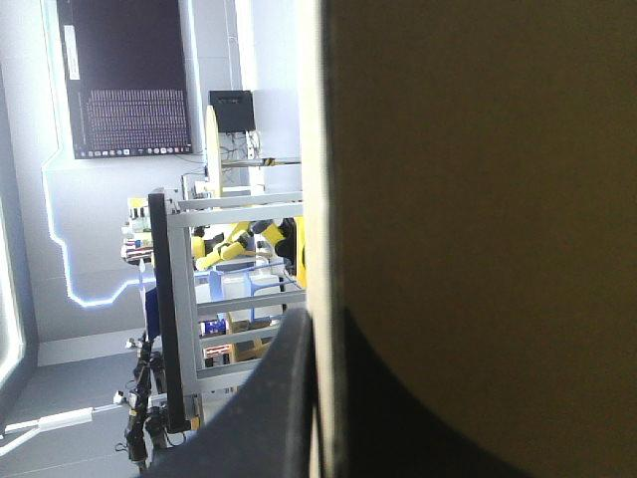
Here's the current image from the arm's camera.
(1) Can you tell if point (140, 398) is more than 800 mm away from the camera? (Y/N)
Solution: Y
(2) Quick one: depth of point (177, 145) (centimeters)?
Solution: 639.2 cm.
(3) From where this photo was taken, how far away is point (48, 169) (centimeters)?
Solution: 593.6 cm, roughly.
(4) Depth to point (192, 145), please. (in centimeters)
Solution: Roughly 645.3 cm from the viewpoint.
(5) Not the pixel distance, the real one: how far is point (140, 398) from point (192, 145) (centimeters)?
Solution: My estimate is 481.5 cm.
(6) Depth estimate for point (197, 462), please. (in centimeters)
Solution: Depth: 6.1 cm.
